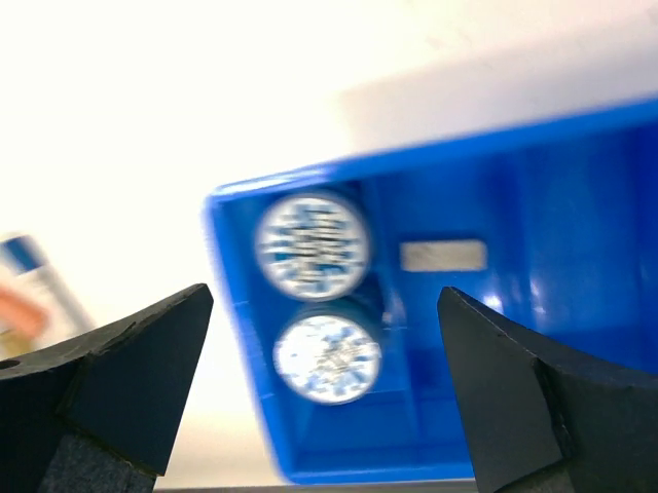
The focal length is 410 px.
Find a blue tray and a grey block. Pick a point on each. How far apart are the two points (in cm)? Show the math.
Blue tray: pixel (576, 247), depth ≈ 27.3 cm
Grey block: pixel (442, 255), depth ≈ 27.8 cm
Gap in the image plane ≈ 9.1 cm
Depth gap = 27.8 − 27.3 = 0.5 cm
Distance = √(gap in the image plane² + depth gap²) = √(9.1² + 0.5²) = 9.1 cm
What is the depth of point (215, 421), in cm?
36.4
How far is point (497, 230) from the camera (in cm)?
27.8
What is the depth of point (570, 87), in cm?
25.3
